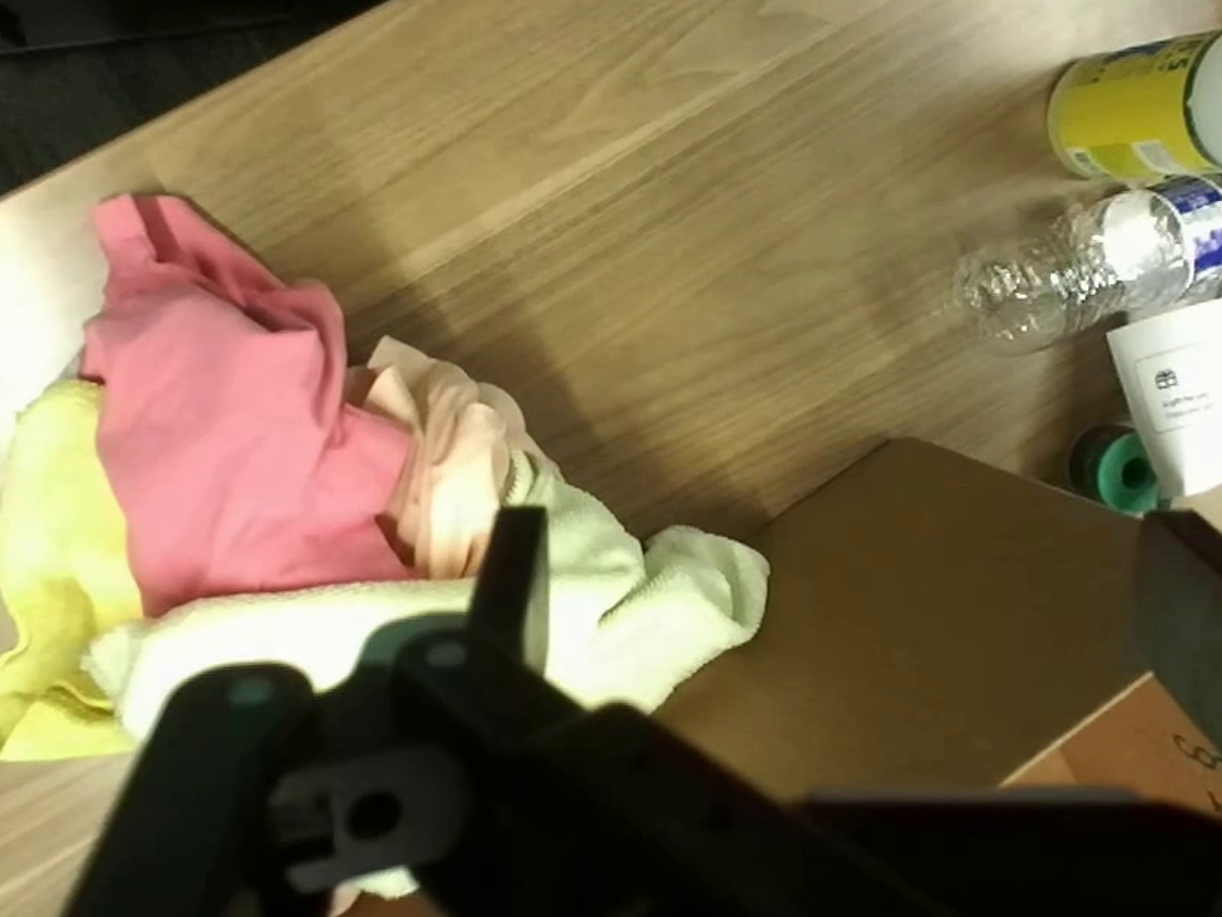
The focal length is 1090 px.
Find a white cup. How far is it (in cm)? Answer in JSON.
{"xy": [1216, 383], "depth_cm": 59.5}
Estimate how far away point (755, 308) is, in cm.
58.8
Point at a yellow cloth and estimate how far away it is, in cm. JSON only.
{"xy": [60, 494], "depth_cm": 45.7}
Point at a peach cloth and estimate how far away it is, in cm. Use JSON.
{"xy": [457, 451], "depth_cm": 42.3}
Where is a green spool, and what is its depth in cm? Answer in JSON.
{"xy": [1118, 466], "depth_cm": 63.2}
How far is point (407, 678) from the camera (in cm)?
11.2
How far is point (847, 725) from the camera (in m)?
0.453
